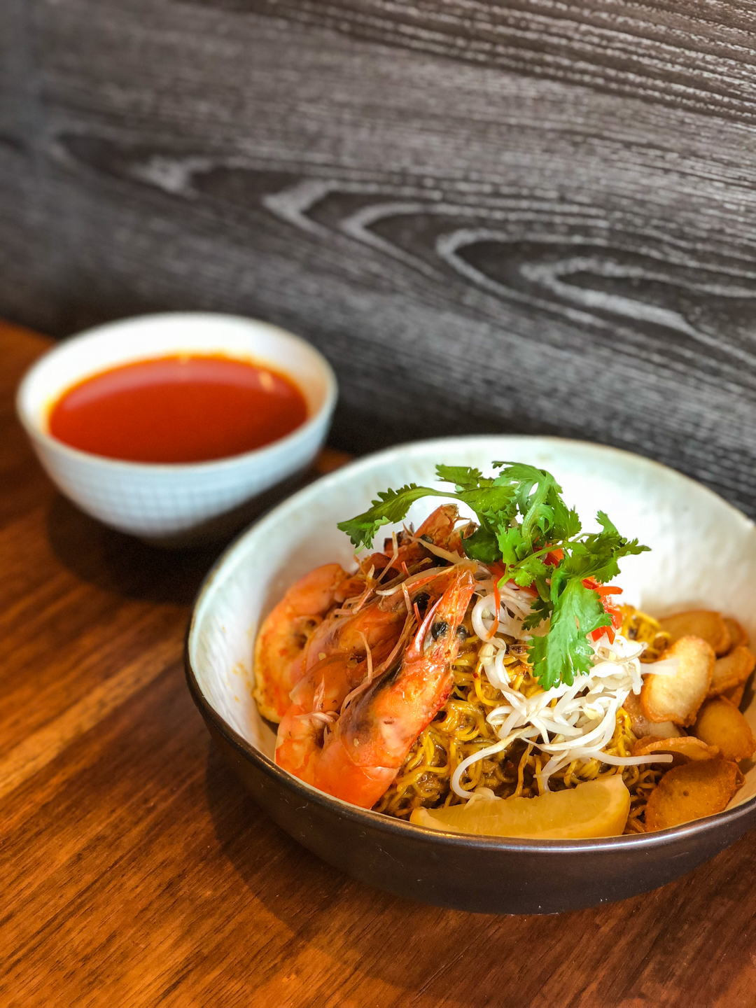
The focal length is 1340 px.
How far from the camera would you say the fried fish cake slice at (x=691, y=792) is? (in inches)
The distance from the camera to the fried fish cake slice at (x=691, y=792) is 17.9 inches.
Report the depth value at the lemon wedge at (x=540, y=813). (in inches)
From the viewpoint of this photo, the lemon wedge at (x=540, y=813) is 17.2 inches away.
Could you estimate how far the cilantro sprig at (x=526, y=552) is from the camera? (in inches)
Along the camera's viewing axis, the cilantro sprig at (x=526, y=552) is 18.3 inches out.
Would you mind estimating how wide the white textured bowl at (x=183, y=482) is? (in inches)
The width of the white textured bowl at (x=183, y=482) is 5.1 inches.
